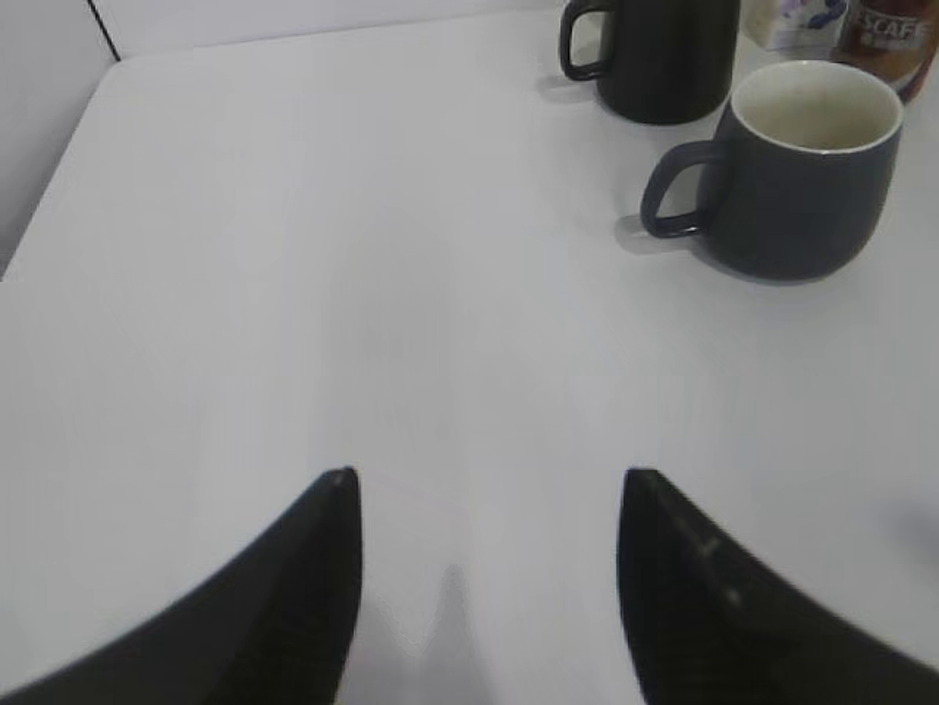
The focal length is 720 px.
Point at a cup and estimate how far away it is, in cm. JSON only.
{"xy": [800, 154], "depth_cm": 32.5}
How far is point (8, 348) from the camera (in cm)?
39.9
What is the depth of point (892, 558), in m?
0.28
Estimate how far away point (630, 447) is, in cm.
32.4
